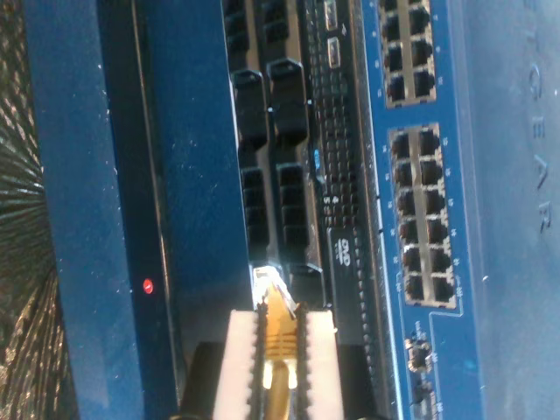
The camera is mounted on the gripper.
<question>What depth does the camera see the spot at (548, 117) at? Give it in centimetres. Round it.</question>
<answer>about 35 cm</answer>
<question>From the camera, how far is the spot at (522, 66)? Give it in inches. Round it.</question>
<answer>about 12 in</answer>
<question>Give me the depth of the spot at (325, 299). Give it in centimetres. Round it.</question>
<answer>about 28 cm</answer>
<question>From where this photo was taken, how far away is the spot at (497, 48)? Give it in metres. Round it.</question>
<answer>about 0.28 m</answer>
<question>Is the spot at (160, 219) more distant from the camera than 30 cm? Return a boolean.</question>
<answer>true</answer>
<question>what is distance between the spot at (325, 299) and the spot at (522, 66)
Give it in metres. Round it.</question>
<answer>about 0.18 m</answer>
